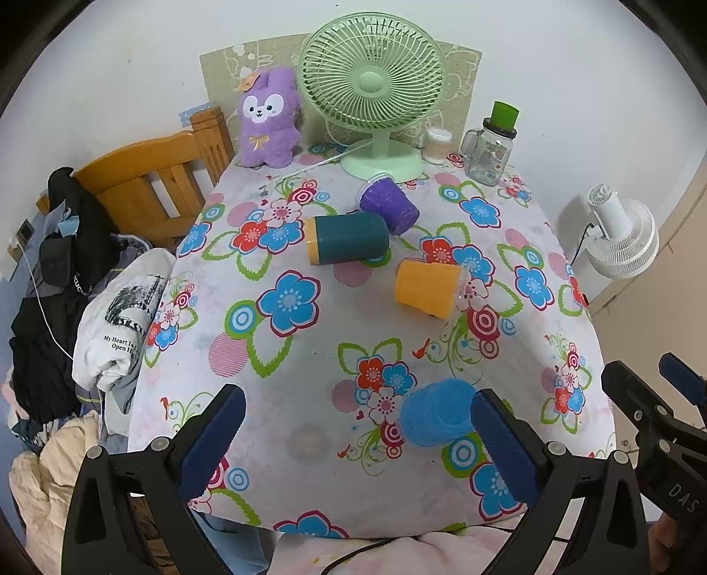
Q: depth of the spot at pixel 519,511
Give it in metres.
A: 0.211
Q: distance between the spot at pixel 357,472 and the spot at pixel 427,400 in metres?
A: 0.116
Q: Could you estimate how far the spot at pixel 138,336 is from the camera in metres?
A: 0.414
Q: From this vantage point, how far off is the spot at pixel 357,472 in metres?
A: 0.248
Q: The spot at pixel 366,472 closer than 0.49 metres to the lens?
A: Yes
Q: Tell me the distance between the camera and the spot at pixel 342,311. Give it in metres.
A: 0.343
